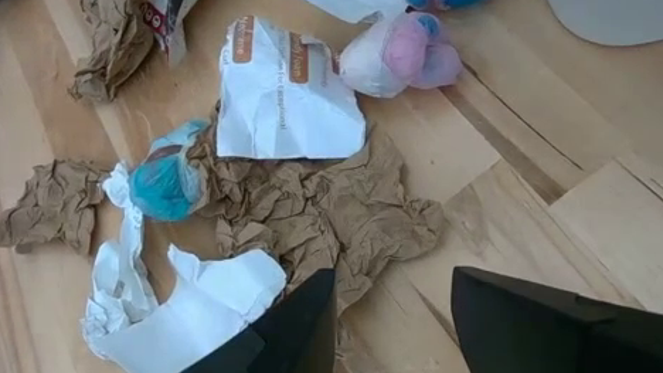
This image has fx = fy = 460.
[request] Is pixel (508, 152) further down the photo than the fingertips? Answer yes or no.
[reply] No.
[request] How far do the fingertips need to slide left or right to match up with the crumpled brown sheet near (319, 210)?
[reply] The lateral move that lines the hand up with the crumpled brown sheet near (319, 210) is 2.6 centimeters left.
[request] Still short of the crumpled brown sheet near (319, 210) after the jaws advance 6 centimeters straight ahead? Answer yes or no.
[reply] Yes
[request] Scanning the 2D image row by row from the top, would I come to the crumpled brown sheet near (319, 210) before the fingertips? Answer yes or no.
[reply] Yes.
